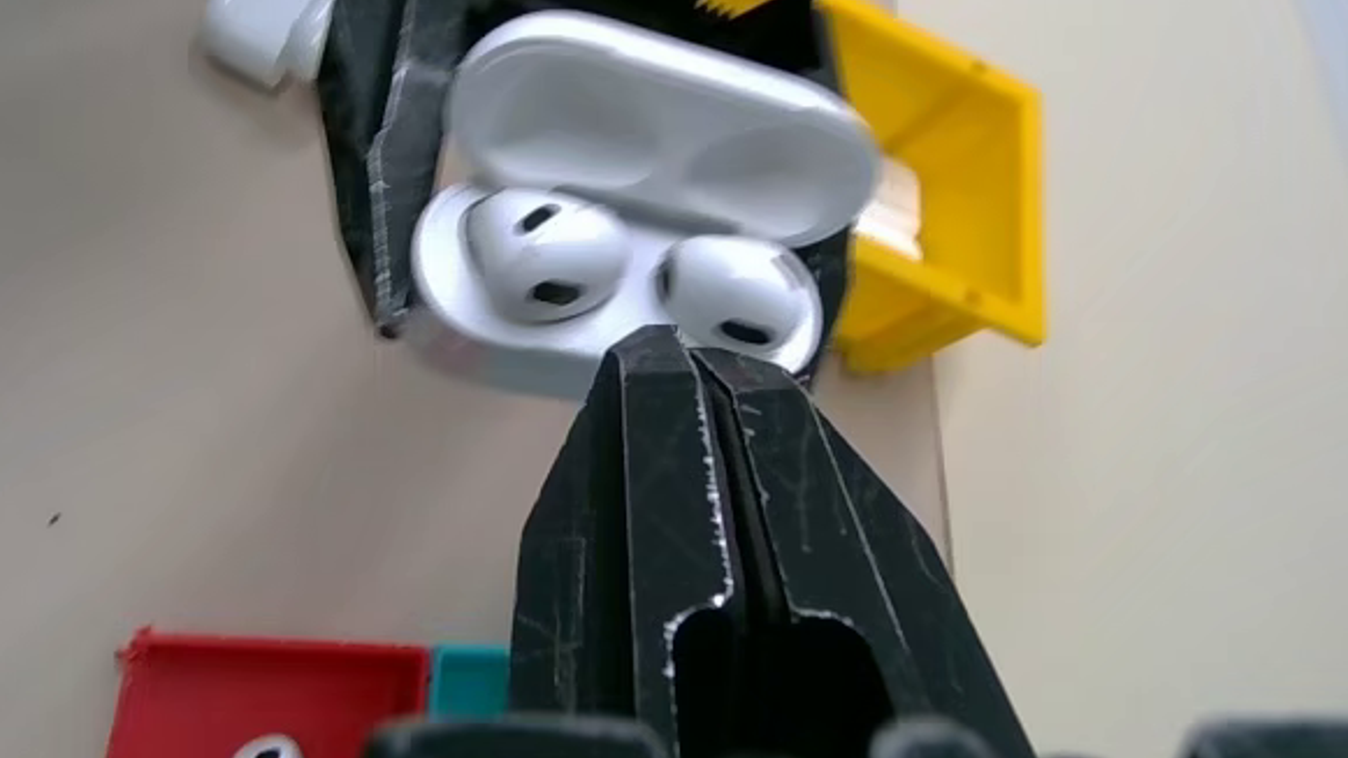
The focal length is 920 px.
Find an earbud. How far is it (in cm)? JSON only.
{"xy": [548, 251], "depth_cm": 9.8}
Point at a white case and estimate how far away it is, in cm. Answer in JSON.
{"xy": [683, 135], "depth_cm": 10.6}
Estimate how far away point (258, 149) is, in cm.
30.3
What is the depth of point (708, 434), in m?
0.071
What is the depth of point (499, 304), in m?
0.101
